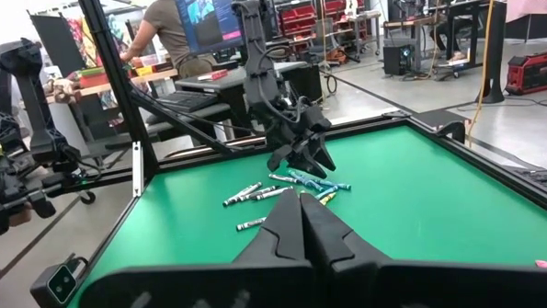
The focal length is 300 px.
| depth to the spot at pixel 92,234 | 255.4cm |
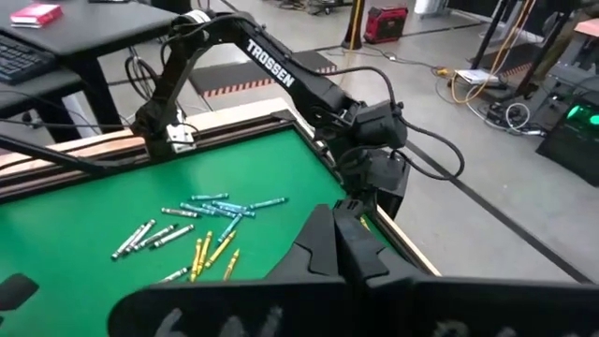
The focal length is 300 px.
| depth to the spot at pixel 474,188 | 214.5cm |
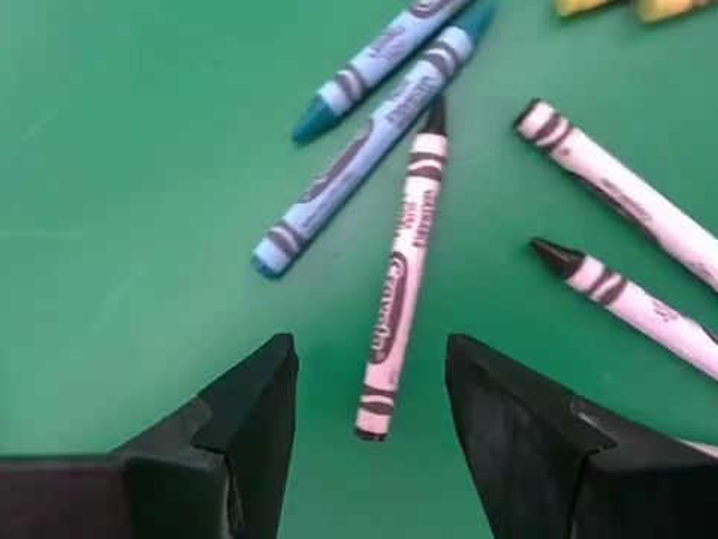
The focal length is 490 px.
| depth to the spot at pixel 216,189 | 13.6cm |
